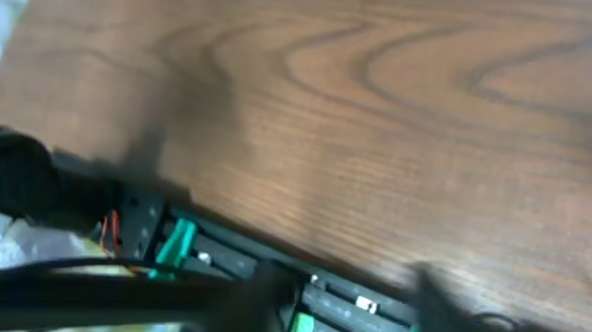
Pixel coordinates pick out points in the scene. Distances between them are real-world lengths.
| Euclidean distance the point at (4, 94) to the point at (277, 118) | 63.4 centimetres |
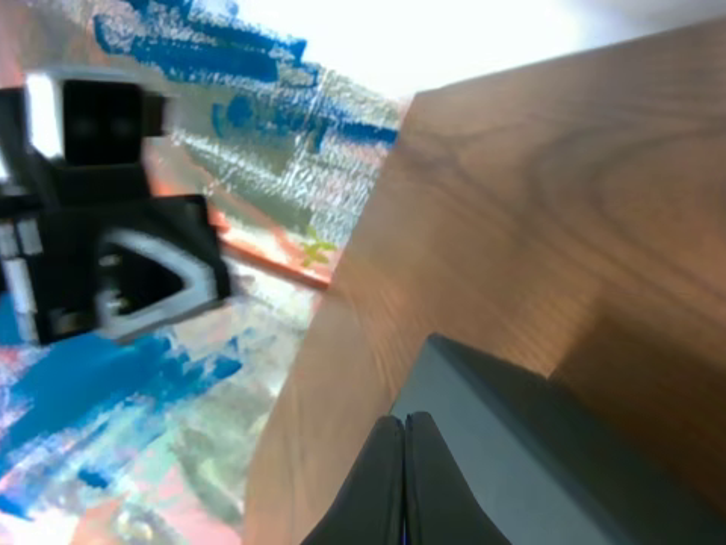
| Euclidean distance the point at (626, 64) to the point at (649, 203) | 12.3 centimetres |
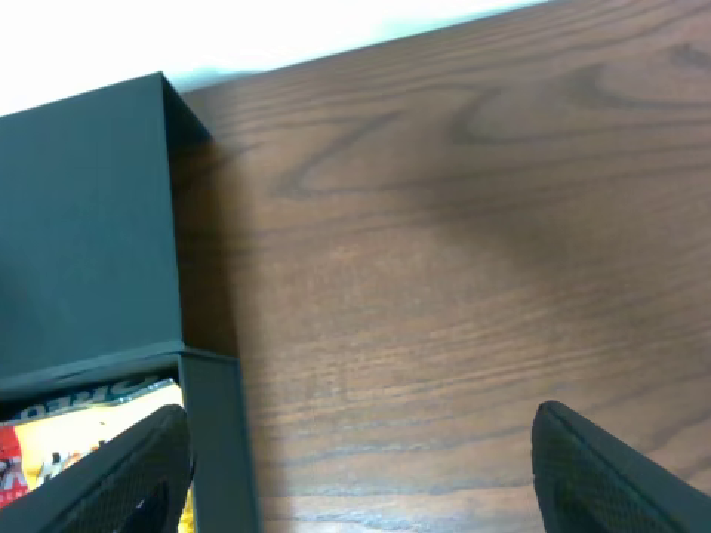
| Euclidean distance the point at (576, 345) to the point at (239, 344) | 22.6 centimetres |
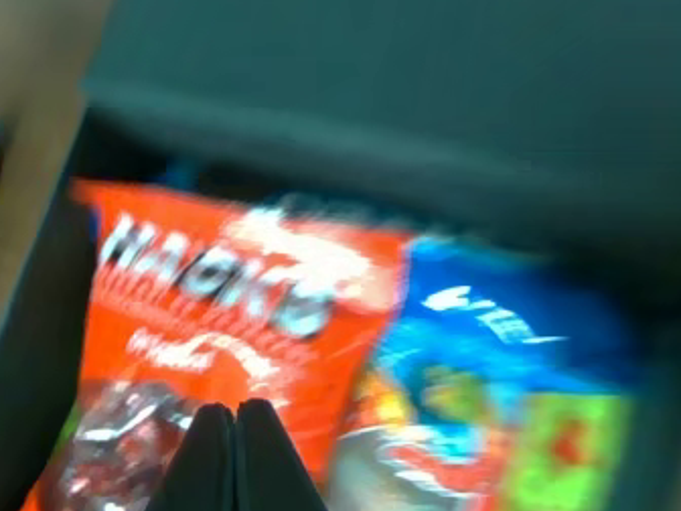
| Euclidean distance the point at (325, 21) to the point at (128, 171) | 9.4 centimetres |
